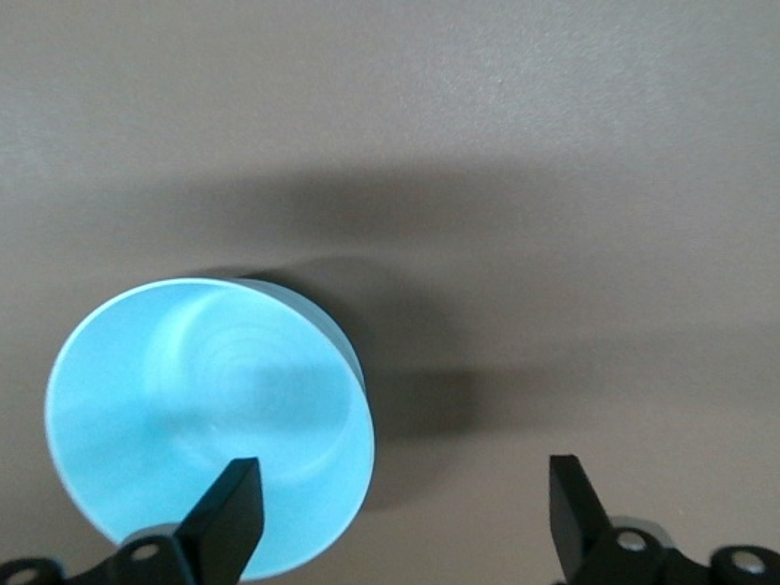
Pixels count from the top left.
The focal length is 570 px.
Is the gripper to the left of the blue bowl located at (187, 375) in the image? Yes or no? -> No.
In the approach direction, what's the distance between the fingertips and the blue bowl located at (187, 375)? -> 0.082 metres more.
